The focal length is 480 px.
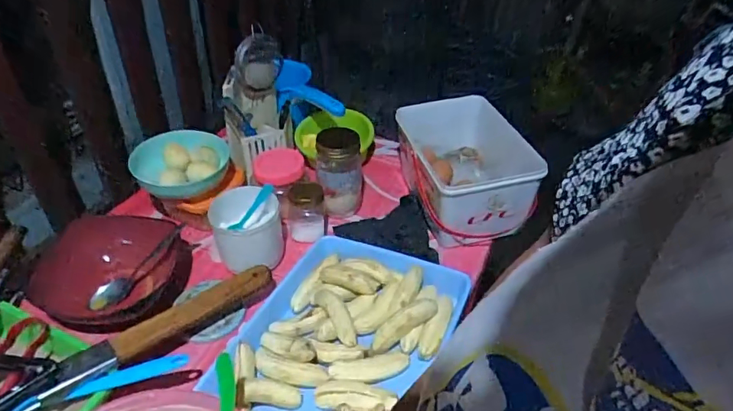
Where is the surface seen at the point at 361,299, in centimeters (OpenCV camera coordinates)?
(-0.7, 12.7, 65.0)

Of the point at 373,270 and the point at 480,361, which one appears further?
the point at 373,270

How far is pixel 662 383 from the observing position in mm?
146

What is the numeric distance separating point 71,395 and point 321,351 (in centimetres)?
27.4

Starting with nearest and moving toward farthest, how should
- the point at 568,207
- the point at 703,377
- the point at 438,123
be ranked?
1. the point at 703,377
2. the point at 568,207
3. the point at 438,123

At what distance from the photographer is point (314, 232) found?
77.5 centimetres

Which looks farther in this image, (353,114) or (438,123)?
(353,114)

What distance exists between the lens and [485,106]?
799 mm

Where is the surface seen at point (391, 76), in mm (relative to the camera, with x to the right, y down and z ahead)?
(49, -256, 945)

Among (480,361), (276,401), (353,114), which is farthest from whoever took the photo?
(353,114)

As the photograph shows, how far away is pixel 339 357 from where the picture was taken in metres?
0.576

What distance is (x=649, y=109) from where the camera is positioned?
0.895 feet

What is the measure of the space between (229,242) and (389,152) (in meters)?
0.371

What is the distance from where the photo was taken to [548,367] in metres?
0.216

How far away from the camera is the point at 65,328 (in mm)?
612

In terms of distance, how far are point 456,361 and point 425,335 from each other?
329mm

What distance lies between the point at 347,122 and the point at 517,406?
0.724 meters

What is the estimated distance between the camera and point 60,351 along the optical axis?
59.8cm

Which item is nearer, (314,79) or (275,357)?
(275,357)

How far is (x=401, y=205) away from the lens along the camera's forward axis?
821 mm

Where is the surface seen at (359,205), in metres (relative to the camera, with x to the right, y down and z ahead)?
(-0.012, -0.001, 0.803)

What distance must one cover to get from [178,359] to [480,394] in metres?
0.410

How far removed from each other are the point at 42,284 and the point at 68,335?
0.107 metres
